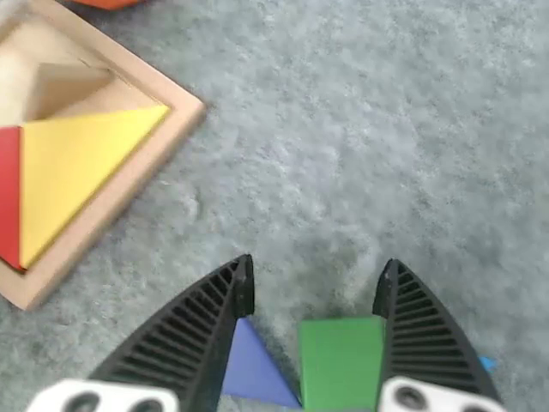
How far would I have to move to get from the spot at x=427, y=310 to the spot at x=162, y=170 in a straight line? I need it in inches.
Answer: 5.7 inches
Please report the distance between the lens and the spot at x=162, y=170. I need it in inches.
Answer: 7.9 inches
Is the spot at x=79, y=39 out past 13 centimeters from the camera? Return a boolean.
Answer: true
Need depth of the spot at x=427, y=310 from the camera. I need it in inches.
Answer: 4.0 inches
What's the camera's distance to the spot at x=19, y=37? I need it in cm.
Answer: 21.4 centimeters
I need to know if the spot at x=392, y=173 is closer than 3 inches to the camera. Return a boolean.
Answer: false
